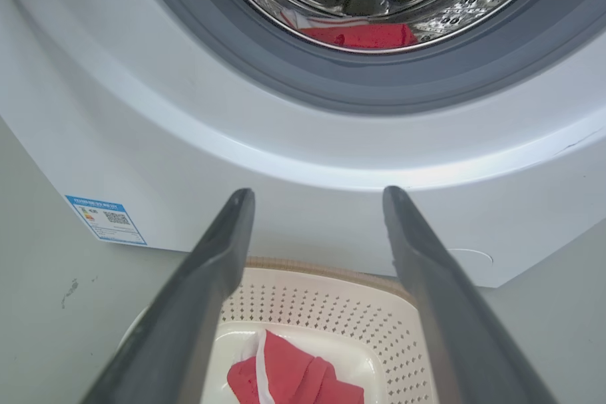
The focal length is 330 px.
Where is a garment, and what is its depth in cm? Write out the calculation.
Position in the image: (301, 387)
Endpoints: (227, 378), (337, 378)
Apparent size = 337 − 227 = 110 px
Actual size ≈ 13.5 cm
Depth = focal length × actual size / apparent size = 330 × 13.5 / 110 = 40.5 cm
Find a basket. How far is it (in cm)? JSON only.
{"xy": [394, 360], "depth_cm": 41.5}
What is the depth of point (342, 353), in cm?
44.5
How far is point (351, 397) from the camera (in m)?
0.386
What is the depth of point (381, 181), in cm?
33.6
